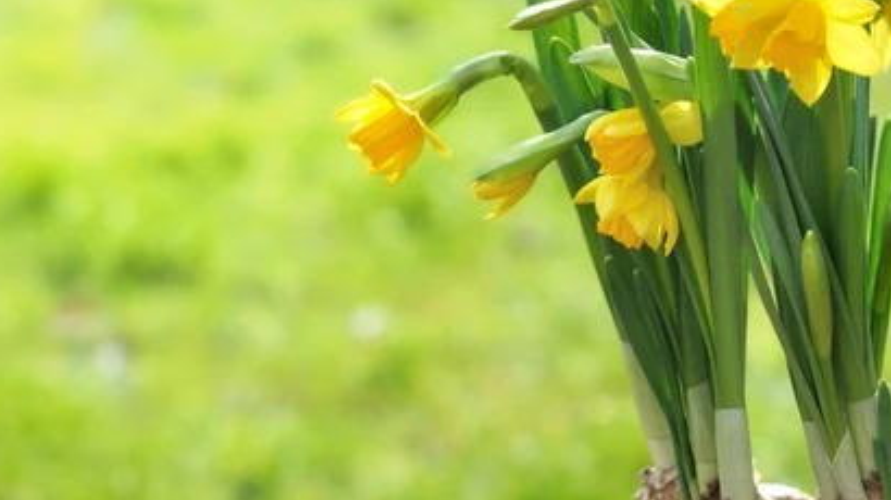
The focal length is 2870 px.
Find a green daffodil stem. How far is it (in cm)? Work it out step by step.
Position in the image: (572, 181)
Edges: (503, 51), (672, 468)
Size in the image = √((672 - 503)² + (468 - 51)²) = 450 px
Physical size ≈ 11.1 cm
Depth = focal length · physical size / size in the image = 2870 · 11.1 / 450 = 70.8 cm
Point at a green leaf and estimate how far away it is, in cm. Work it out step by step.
Position in the image: (722, 214)
Edges: (700, 14), (735, 405)
Size in the image = √((735 - 700)² + (405 - 14)²) = 393 px
Physical size ≈ 9.4 cm
Depth = focal length · physical size / size in the image = 2870 · 9.4 / 393 = 68.6 cm
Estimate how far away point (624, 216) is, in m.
0.675
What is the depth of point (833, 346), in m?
0.705
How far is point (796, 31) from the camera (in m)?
0.641
